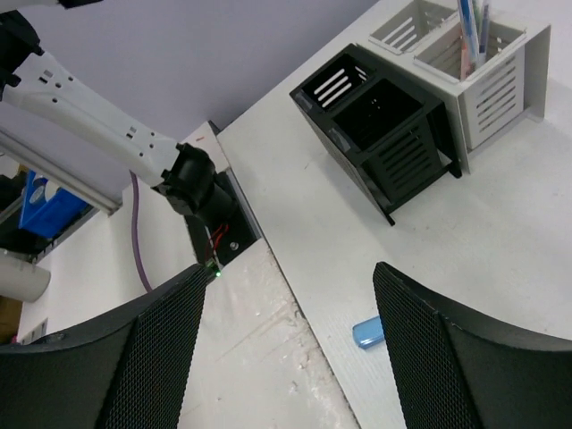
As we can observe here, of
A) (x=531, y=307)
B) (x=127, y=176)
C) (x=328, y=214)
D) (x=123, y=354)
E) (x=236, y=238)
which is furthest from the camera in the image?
(x=127, y=176)

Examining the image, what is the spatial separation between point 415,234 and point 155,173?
0.354 metres

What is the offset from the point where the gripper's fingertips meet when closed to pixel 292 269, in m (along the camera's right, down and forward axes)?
(0.001, 0.051, 0.344)

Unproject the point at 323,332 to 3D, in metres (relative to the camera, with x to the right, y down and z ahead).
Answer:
(0.037, 0.136, 0.423)

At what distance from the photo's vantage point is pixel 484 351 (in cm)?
6.5

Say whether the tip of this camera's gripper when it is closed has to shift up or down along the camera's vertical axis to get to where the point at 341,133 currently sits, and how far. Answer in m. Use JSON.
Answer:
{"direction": "up", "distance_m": 0.113}

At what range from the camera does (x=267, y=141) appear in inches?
26.28

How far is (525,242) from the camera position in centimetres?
36.3

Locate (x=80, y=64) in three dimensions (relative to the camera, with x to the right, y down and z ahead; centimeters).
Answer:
(-39.0, -28.6, 63.9)

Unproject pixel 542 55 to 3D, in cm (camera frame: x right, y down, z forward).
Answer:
(25.2, -16.6, 35.1)

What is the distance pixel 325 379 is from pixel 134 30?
2.185 ft

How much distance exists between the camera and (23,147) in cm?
66.8

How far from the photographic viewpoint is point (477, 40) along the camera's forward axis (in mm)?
373

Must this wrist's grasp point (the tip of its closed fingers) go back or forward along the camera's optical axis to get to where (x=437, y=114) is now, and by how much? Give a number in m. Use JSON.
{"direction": "forward", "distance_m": 0.213}

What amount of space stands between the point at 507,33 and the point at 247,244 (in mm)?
416

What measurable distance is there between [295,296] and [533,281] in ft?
0.881

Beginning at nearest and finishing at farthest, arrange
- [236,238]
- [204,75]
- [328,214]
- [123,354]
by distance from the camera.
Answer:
[123,354], [328,214], [236,238], [204,75]

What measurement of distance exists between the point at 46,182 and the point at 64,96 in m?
0.803

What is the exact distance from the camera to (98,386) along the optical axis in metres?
0.066

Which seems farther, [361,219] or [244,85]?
[244,85]

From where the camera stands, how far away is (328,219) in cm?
50.5

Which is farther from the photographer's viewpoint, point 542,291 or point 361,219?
point 361,219

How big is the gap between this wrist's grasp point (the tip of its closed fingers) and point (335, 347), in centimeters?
29.3

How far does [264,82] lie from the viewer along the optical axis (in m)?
0.795

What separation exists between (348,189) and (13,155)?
25.00 inches

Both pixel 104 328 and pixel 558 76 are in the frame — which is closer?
pixel 104 328

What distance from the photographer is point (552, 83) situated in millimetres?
436
